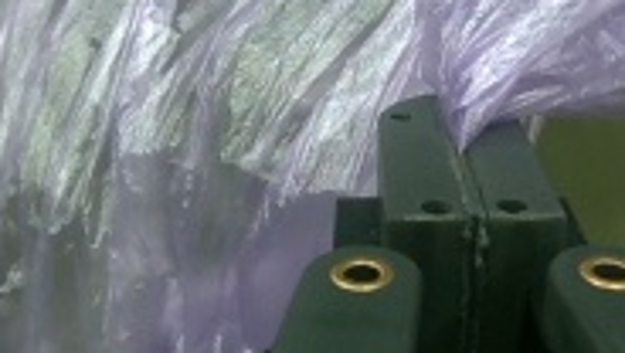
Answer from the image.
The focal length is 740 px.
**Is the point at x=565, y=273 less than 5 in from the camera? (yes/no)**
Yes.

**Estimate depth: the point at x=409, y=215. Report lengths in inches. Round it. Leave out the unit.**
3

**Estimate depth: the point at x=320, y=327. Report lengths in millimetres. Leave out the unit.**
67

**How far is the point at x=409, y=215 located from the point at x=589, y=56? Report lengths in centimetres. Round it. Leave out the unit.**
4

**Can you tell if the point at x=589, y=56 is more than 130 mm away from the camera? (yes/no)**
No.

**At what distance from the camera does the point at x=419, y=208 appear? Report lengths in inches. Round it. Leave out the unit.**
3

